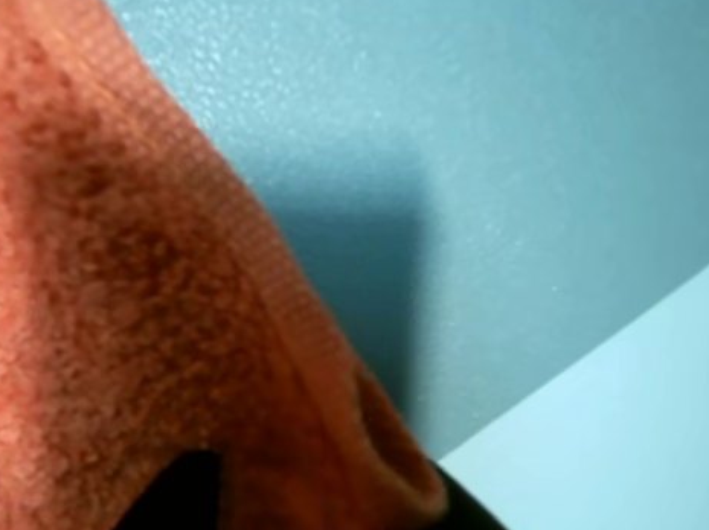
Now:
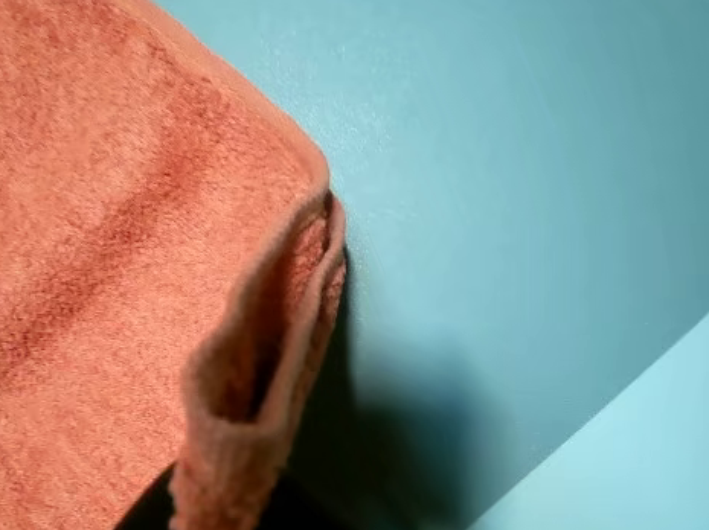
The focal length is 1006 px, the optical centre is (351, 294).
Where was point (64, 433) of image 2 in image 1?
out of view
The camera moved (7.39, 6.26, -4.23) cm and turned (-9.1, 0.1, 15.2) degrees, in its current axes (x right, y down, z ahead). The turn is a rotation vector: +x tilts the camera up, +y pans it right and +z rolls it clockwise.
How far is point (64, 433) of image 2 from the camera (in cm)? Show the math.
Match in image 1: out of view, so can't triangulate
Depth: about 18.2 cm
